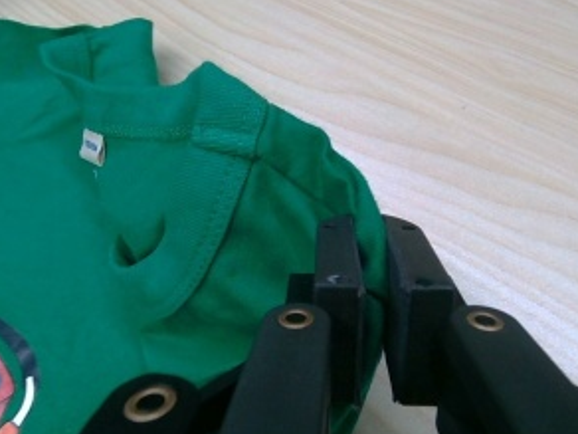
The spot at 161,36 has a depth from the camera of 10 in.
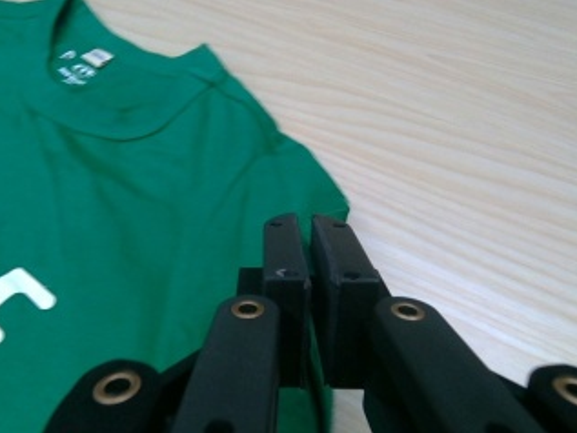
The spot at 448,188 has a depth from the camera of 8 in.
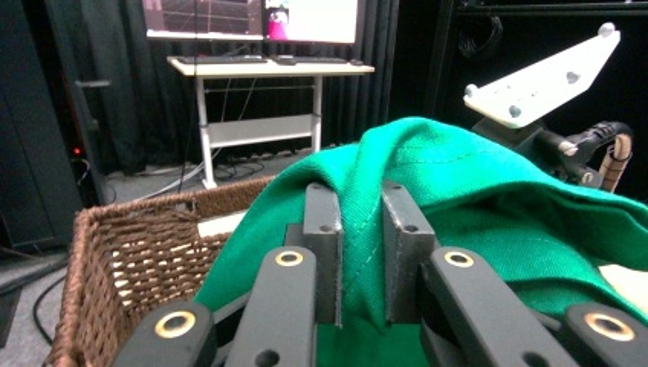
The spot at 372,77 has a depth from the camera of 108 in.
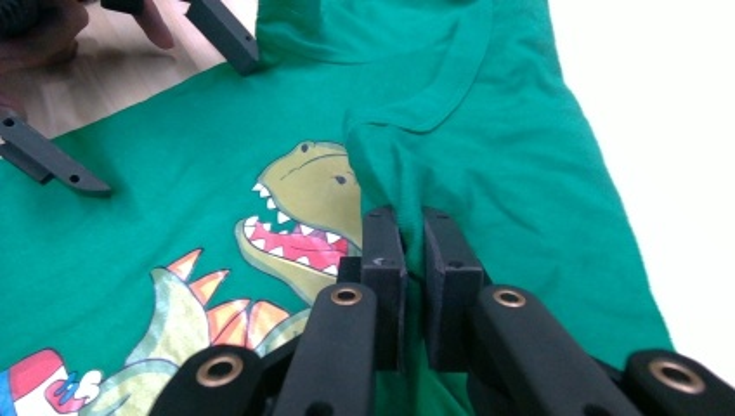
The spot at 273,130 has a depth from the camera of 7 in.
